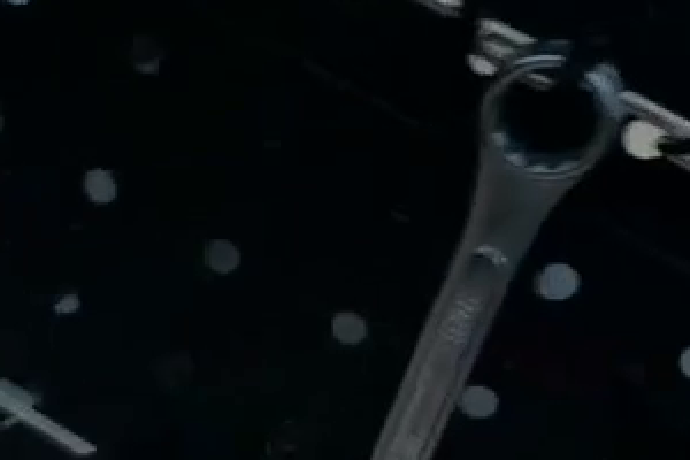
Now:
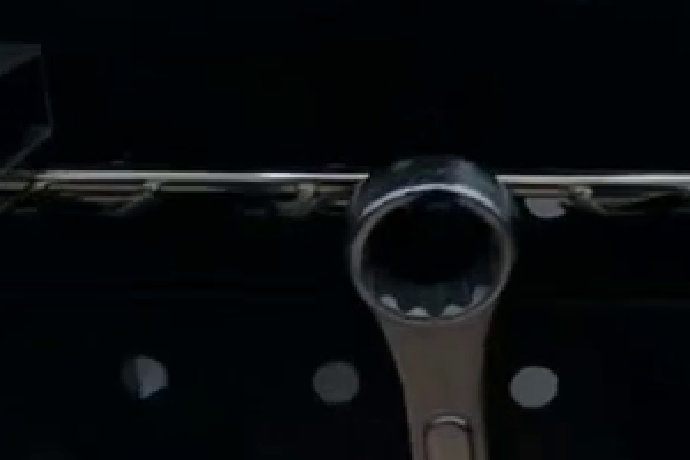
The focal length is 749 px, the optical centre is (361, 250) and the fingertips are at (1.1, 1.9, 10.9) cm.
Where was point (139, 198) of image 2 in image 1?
out of view
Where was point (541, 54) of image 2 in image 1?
out of view
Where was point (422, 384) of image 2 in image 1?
[486, 221]
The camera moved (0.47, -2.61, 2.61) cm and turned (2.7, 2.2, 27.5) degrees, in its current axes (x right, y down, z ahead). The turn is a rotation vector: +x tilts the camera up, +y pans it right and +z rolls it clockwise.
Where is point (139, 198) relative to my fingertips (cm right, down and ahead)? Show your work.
Match in image 1: out of view, so can't triangulate
Depth: about 10.9 cm
Right of the camera = (x - centre x) * depth / focal length = (139 - 361) * 10.9 / 749 = -3.2 cm
Down from the camera = (y - centre y) * depth / focal length = (198 - 250) * 10.9 / 749 = -0.8 cm
Offset = (right, down, depth) - fingertips = (-3.2, -0.8, 10.9) - (1.1, 1.9, 10.9) = (-4.3, -2.7, 0.0) cm
Between the fingers? no
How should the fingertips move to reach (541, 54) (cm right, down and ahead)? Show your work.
Match in image 1: out of view, so can't triangulate
Depth: about 10.4 cm
Right of the camera = (x - centre x) * depth / focal length = (541 - 361) * 10.4 / 749 = 2.5 cm
Down from the camera = (y - centre y) * depth / focal length = (54 - 250) * 10.4 / 749 = -2.7 cm
Offset = (right, down, depth) - fingertips = (2.5, -2.7, 10.4) - (1.1, 1.9, 10.9) = (1.4, -4.6, -0.5) cm
Between the fingers? no
